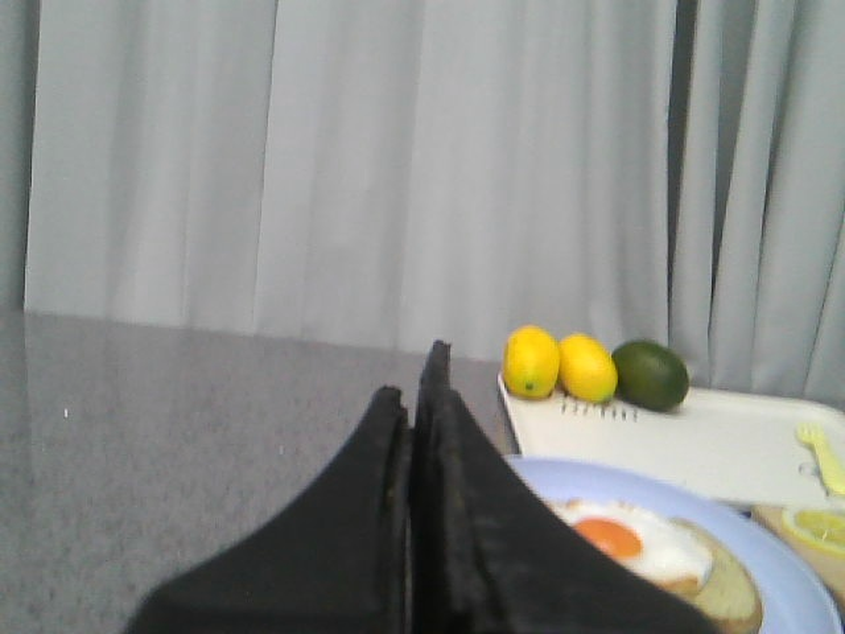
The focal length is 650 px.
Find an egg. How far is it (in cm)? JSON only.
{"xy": [621, 542], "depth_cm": 35.9}
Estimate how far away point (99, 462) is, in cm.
46.3
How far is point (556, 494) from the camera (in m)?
0.454
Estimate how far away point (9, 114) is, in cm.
76.4
